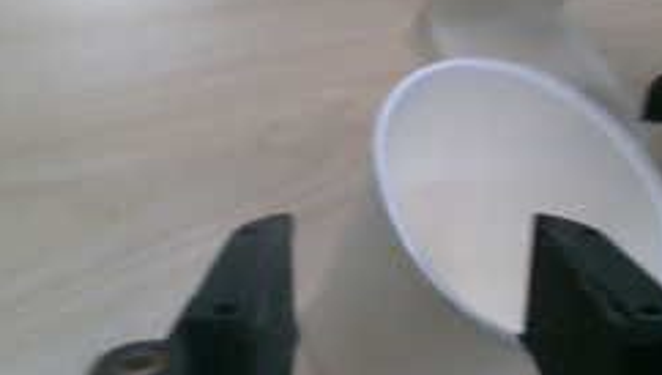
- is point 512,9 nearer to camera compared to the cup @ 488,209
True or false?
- False
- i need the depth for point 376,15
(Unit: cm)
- About 30.1 centimeters
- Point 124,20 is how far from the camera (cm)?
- About 24.9 centimeters
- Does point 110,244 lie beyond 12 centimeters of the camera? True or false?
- True
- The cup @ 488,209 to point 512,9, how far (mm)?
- About 166 millimeters
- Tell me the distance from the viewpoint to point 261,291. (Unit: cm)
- About 7.9 centimeters
